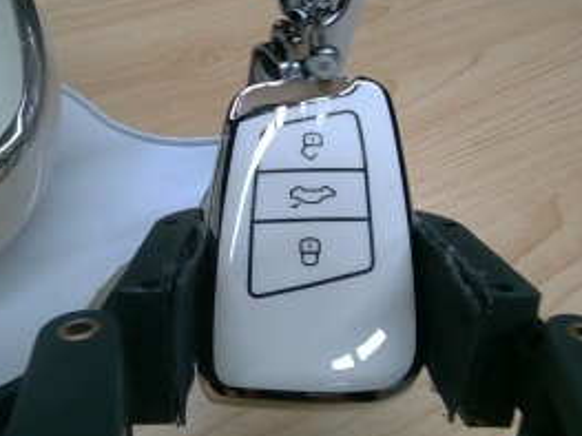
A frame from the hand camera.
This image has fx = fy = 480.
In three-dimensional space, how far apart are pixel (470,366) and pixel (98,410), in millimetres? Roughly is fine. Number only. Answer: 53
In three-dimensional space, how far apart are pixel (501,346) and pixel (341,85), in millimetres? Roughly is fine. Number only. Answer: 66
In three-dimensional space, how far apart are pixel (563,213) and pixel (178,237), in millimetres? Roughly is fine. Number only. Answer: 188
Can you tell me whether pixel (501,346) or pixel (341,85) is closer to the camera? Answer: pixel (501,346)
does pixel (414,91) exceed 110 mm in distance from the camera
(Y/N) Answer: Y
